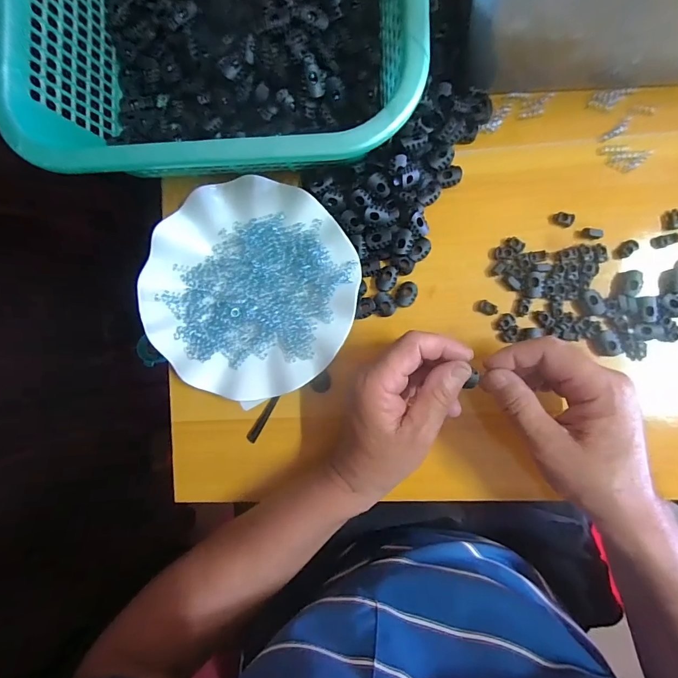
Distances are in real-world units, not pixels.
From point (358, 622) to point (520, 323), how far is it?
0.837 ft

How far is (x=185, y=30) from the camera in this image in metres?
0.329

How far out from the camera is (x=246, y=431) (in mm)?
357

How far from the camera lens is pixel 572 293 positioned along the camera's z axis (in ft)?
1.060

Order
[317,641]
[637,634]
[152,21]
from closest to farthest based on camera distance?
[317,641] < [637,634] < [152,21]

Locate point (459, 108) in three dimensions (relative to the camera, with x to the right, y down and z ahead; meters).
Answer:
(0.095, -0.181, 0.311)

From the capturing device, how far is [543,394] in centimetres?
31.0

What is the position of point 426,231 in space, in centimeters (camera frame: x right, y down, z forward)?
(7.3, -9.0, 33.1)

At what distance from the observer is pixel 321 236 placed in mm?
332

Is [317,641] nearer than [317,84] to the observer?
Yes

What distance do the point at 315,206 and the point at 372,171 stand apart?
54 millimetres

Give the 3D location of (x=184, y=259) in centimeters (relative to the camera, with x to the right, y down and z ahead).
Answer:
(-13.7, -7.0, 35.1)

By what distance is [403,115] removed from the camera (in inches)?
9.84

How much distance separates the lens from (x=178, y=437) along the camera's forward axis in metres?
0.361

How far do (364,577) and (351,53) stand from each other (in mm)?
414

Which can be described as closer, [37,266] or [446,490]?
[446,490]

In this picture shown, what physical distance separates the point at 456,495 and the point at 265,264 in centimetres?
26.1

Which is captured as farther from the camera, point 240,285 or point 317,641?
point 240,285

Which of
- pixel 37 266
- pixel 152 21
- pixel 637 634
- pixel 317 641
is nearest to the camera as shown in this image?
pixel 317 641

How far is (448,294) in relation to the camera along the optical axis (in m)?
0.339

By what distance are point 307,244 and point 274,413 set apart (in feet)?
0.498

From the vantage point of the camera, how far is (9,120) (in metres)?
0.273

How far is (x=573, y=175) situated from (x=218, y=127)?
29.9 cm
